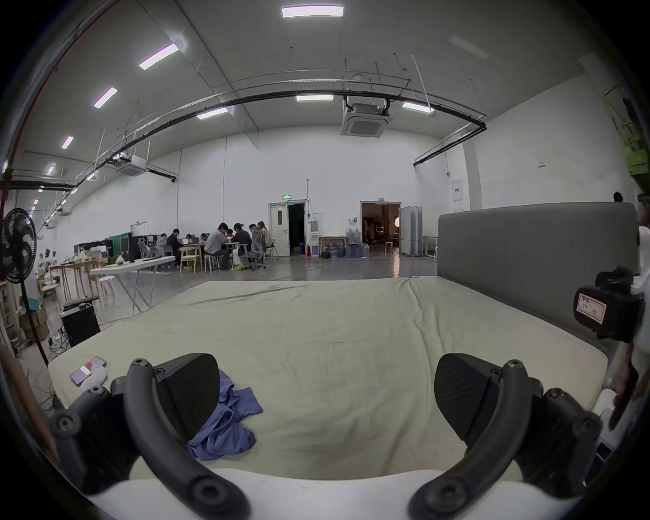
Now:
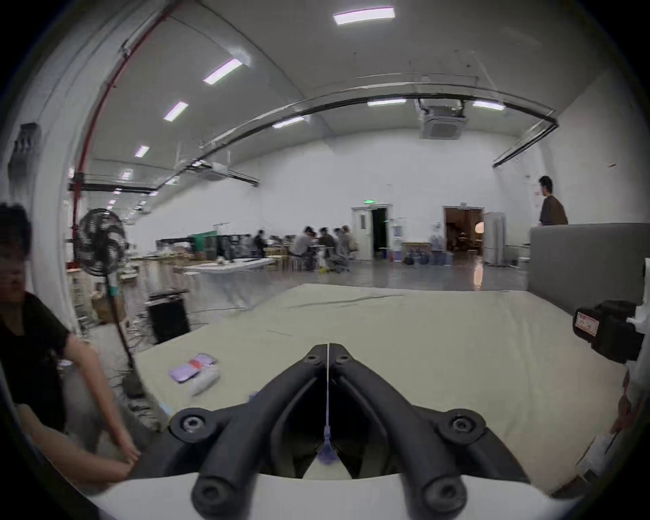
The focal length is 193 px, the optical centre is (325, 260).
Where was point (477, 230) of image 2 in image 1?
[396, 223]
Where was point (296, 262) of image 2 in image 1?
[210, 261]
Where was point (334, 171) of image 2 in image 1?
[253, 166]
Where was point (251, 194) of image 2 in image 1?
[169, 191]
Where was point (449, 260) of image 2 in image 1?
[365, 252]
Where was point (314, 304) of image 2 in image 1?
[209, 301]
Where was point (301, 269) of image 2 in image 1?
[216, 268]
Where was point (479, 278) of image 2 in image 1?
[396, 268]
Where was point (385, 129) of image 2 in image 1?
[309, 125]
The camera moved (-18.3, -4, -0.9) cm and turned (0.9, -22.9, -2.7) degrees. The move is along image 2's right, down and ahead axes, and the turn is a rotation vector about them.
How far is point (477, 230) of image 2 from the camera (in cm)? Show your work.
In image 1: (396, 223)
Lens distortion: too large to triangulate
Depth ≈ 600.0 cm
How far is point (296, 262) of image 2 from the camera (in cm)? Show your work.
In image 1: (210, 261)
Lens distortion: too large to triangulate
Depth ≈ 536.3 cm
